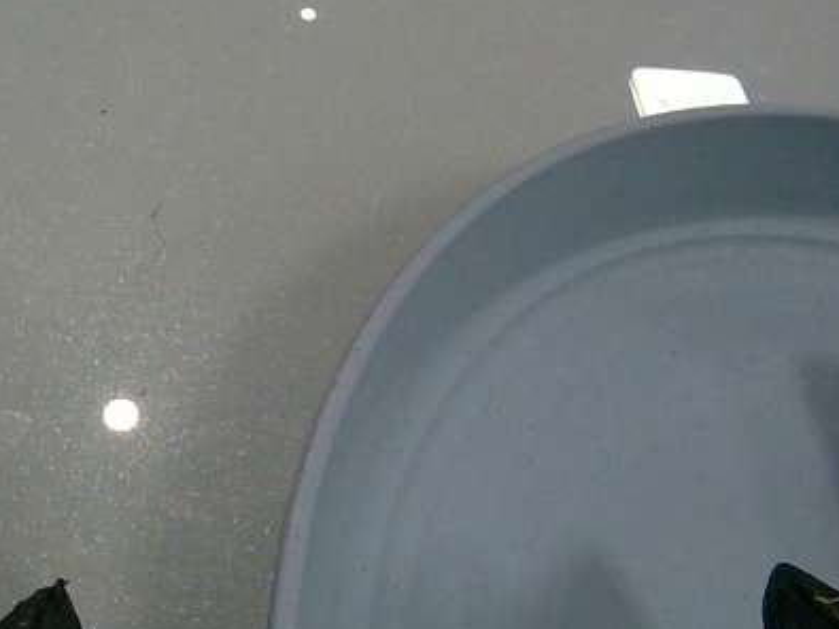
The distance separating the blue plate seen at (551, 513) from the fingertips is 42 millimeters.
